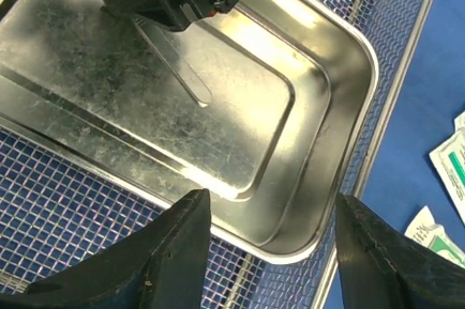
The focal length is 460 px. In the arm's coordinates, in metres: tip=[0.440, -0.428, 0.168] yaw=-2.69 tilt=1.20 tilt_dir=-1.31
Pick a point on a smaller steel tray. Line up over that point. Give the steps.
Smaller steel tray: at (220, 107)
Going straight down, the gripper lands at: (168, 234)
Offset right in the picture ≈ 0.025 m
Offset up in the picture ≈ 0.080 m
Picture right, in the arm's axes = (cos(yaw), sin(yaw)) = (cos(-2.69), sin(-2.69)) = (-0.900, -0.436)
Picture up, in the arm's axes = (-sin(yaw), cos(yaw)) = (0.436, -0.900)
Move = offset right * picture right + offset up * picture up = 0.025 * (-0.900, -0.436) + 0.080 * (0.436, -0.900) = (0.012, -0.083) m
Target = tip + move = (0.440, -0.428) + (0.012, -0.083) = (0.452, -0.511) m
Distance to move = sqrt(0.012^2 + (-0.083)^2) = 0.084 m
Lined up already (within 0.02 m)? 0.084 >= 0.02, so no
